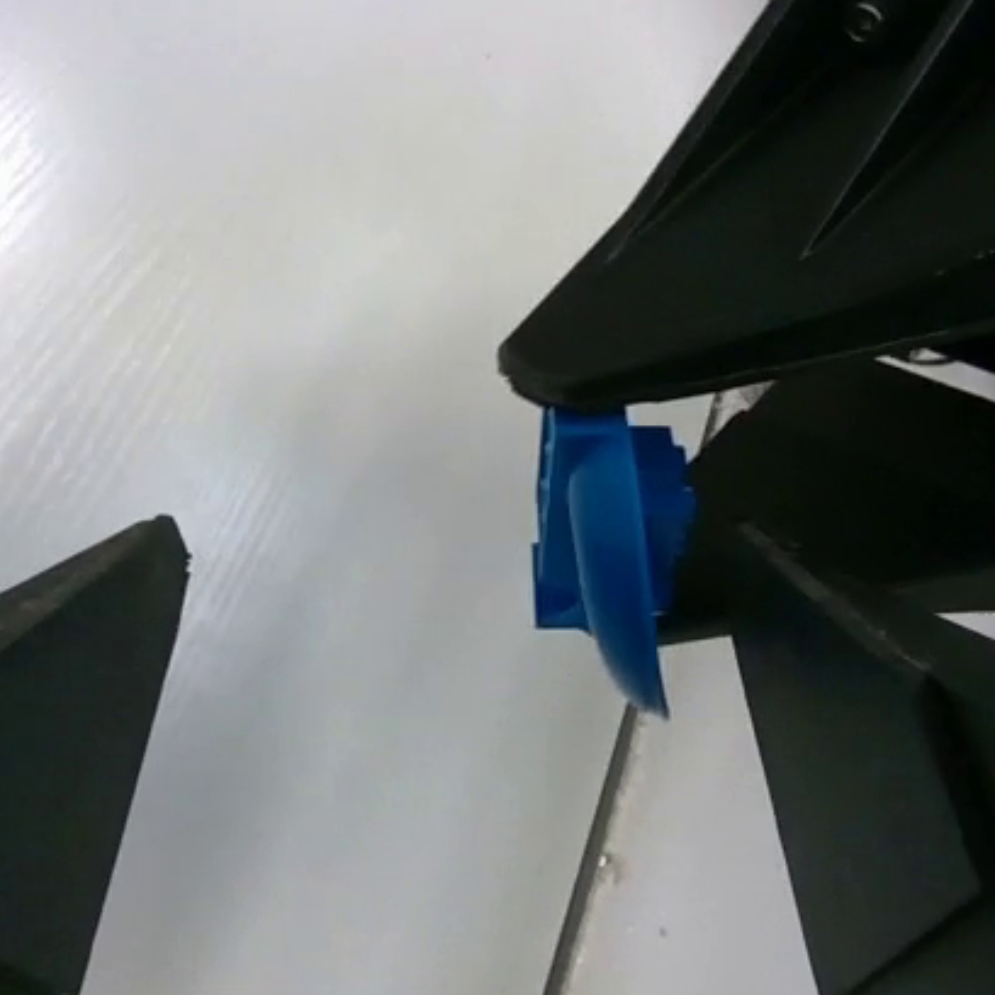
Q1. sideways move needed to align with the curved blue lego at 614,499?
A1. right 2.3 centimeters

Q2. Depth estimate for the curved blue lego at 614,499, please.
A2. 12.6 centimeters

